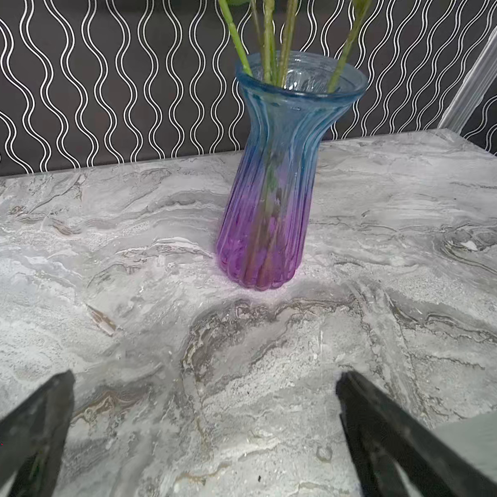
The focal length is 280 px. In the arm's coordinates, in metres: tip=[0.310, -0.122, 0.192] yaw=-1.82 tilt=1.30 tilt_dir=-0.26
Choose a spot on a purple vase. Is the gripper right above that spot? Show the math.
Purple vase: at (293, 112)
Going straight down, the gripper lands at: (197, 490)
Error right in the picture: about 0.063 m
Error up in the picture: about 0.163 m
Picture right, in the arm's axes = (cos(yaw), sin(yaw)) = (cos(-1.82), sin(-1.82)) = (-0.247, -0.969)
Picture up, in the arm's axes = (-sin(yaw), cos(yaw)) = (0.969, -0.247)
Move = error right * picture right + error up * picture up = 0.063 * (-0.247, -0.969) + 0.163 * (0.969, -0.247) = (0.142, -0.101) m
Target = tip + move = (0.310, -0.122) + (0.142, -0.101) = (0.452, -0.223) m
Distance to move = sqrt(0.142^2 + (-0.101)^2) = 0.174 m
Lined up (within 0.02 m)? 0.174 >= 0.02, so no
